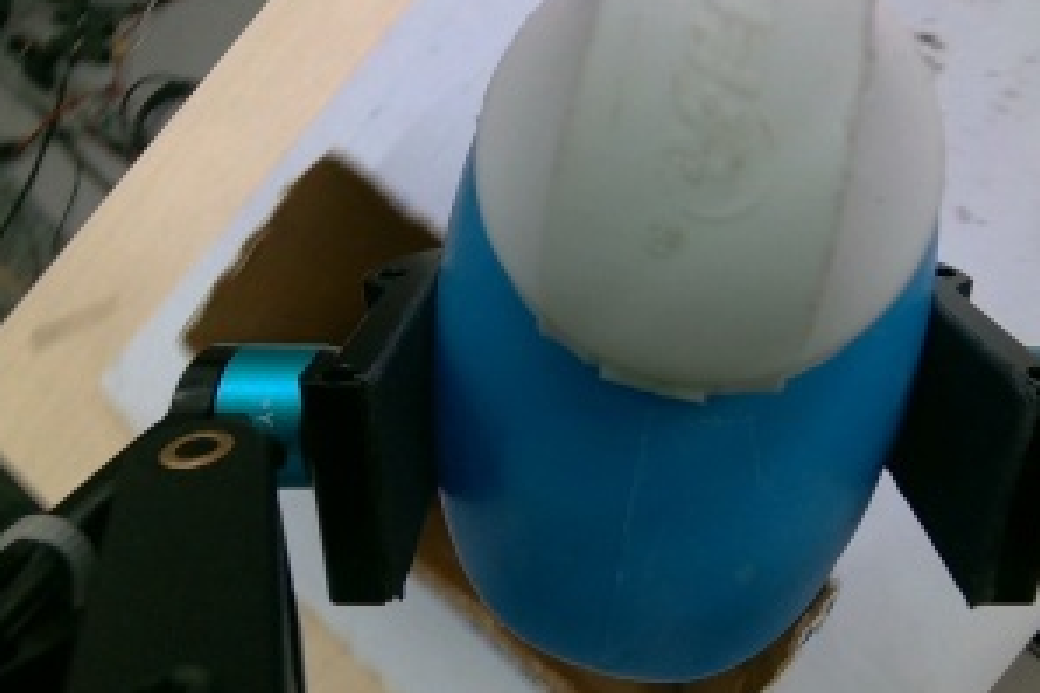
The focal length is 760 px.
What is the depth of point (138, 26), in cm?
159.8
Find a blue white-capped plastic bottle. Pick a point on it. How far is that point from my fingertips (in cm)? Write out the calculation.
Where the fingertips would meet: at (656, 341), depth ≈ 11.4 cm
Blue white-capped plastic bottle: at (691, 257), depth ≈ 6.7 cm
Ahead = object depth - fingertip depth = 6.7 - 11.4 = -4.7 cm
Right of the fingertips ≈ -0.1 cm
Down from the fingertips ≈ -1.0 cm
Straight-line distance = √(ahead² + right² + down²) = √((-4.7)² + (-0.1)² + (-1.0)²) = 4.8 cm
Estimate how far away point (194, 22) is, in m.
1.587
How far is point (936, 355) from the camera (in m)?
0.090
